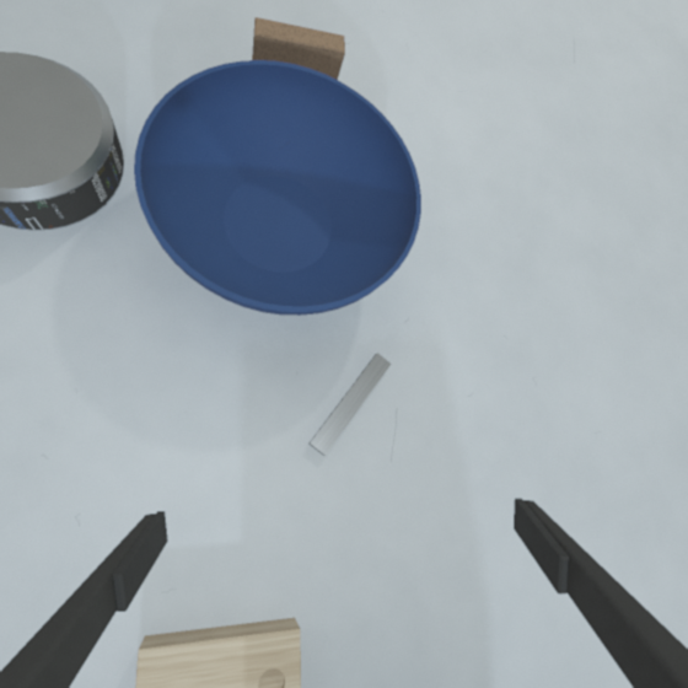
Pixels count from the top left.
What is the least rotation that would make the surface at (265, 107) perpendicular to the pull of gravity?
51 degrees
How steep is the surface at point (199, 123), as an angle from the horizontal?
53 degrees
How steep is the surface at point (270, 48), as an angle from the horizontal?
90 degrees
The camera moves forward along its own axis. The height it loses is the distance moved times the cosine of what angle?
21 degrees
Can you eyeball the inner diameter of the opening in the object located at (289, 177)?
14.0 centimeters
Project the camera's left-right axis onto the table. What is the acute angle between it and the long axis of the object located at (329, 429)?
53 degrees
